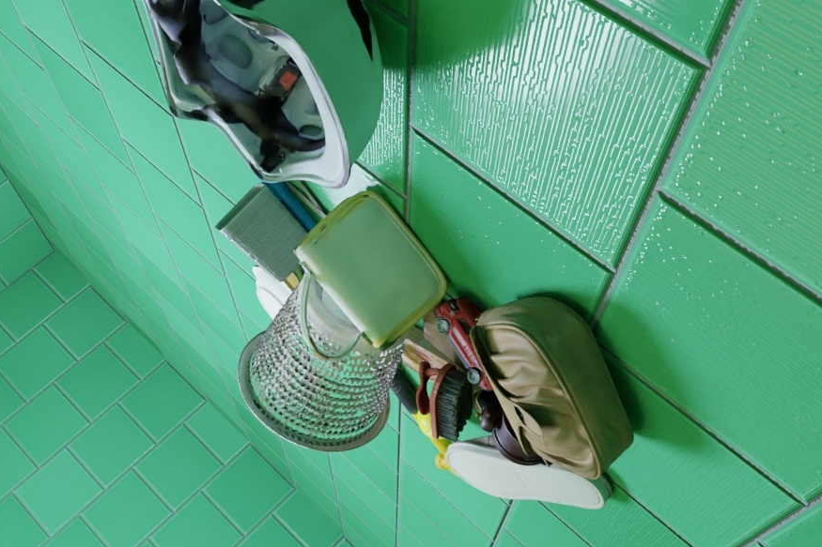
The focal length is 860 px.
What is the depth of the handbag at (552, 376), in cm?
90.9
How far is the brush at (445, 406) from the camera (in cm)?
113.1
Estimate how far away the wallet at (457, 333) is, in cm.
108.0
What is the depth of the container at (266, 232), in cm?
121.6
